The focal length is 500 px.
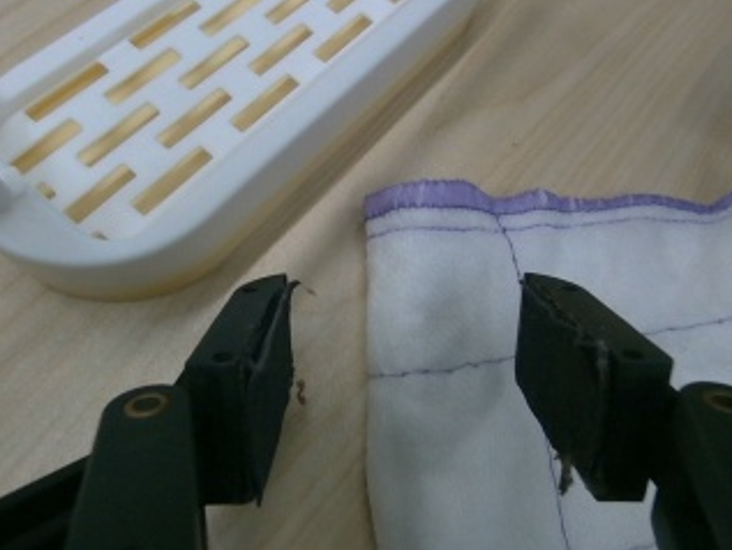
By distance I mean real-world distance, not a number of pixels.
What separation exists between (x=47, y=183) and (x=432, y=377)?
100mm

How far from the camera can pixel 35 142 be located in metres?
0.117

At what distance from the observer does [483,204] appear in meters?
0.135

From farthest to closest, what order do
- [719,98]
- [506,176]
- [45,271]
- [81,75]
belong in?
[719,98], [506,176], [81,75], [45,271]

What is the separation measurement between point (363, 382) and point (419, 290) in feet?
0.090

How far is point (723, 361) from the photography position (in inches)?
4.75

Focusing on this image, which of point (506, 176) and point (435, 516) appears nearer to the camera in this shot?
point (435, 516)

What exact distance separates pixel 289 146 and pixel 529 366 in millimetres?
70

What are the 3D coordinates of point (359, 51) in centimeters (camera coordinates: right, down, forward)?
(-0.2, -5.5, 12.4)

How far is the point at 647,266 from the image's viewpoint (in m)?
0.137

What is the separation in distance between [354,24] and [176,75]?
0.051 m

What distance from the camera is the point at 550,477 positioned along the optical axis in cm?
11.8

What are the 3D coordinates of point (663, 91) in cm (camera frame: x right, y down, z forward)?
(9.8, -6.1, 16.4)

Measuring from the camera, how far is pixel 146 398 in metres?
0.067

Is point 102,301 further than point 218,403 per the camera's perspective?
Yes

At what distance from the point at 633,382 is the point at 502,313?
0.063 meters

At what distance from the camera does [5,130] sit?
115 millimetres

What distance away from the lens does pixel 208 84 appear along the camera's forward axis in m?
0.129

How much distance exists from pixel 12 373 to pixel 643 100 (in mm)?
193

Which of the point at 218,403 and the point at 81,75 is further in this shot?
the point at 81,75

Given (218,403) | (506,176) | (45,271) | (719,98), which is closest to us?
(218,403)

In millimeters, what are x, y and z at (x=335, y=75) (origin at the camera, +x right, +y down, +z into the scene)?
(-7, -48, 121)

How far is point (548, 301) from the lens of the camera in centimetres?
8.7
